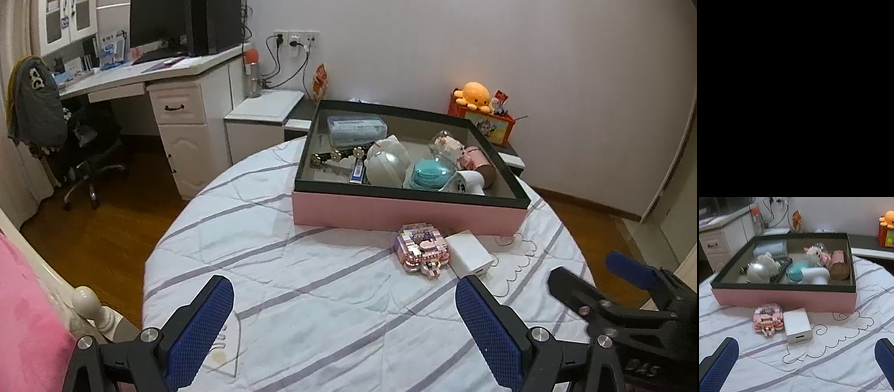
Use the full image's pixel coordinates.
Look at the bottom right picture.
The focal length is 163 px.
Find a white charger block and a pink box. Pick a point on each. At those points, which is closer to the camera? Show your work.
White charger block: at (797, 327), depth ≈ 24.1 cm
Pink box: at (782, 297), depth ≈ 27.5 cm
Compare the depths: 24.1 < 27.5
Closer to the camera: white charger block
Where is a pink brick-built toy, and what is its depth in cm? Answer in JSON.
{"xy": [767, 318], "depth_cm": 25.6}
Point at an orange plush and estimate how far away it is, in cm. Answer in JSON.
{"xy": [892, 219], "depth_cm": 96.5}
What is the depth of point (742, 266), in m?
0.406
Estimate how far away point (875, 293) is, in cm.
30.1
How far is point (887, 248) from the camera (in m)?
1.088
